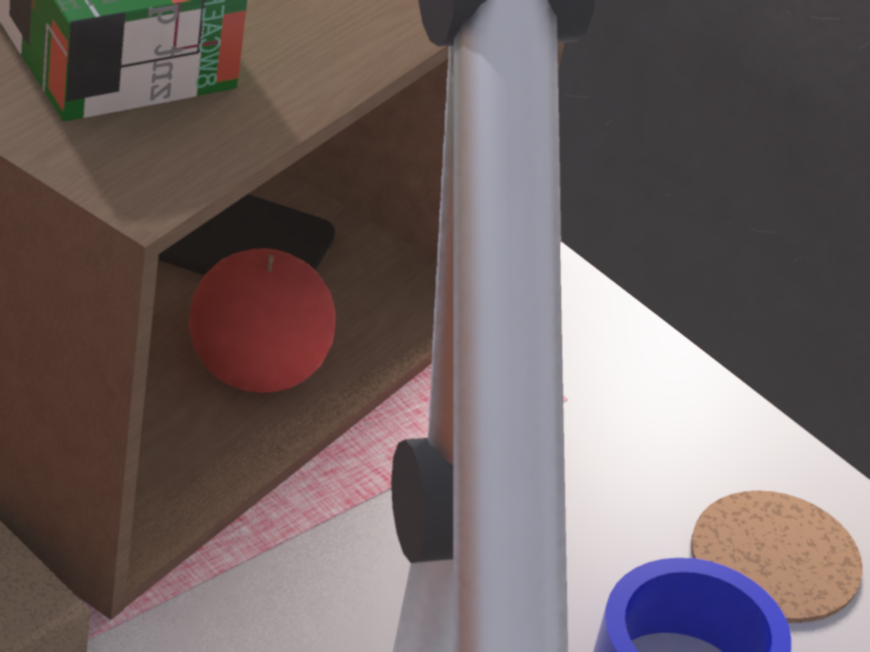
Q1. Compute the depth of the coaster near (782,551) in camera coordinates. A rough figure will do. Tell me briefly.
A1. In this image, the depth of the coaster near (782,551) is roughly 1.4 metres.

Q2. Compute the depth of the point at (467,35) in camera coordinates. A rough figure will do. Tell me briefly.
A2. In this image, the depth of the point at (467,35) is roughly 1.1 metres.

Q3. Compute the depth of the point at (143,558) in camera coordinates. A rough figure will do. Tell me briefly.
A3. In this image, the depth of the point at (143,558) is roughly 1.4 metres.

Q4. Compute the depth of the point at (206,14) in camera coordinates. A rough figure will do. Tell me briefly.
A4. In this image, the depth of the point at (206,14) is roughly 1.2 metres.

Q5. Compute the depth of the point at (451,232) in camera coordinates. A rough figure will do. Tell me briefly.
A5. In this image, the depth of the point at (451,232) is roughly 1.1 metres.

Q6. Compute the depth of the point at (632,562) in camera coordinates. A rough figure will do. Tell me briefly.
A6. In this image, the depth of the point at (632,562) is roughly 1.4 metres.

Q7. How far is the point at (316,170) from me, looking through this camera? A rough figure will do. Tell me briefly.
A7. The depth of the point at (316,170) is 1.6 metres.

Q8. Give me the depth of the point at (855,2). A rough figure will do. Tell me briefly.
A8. The camera sees the point at (855,2) at a depth of 1.7 metres.

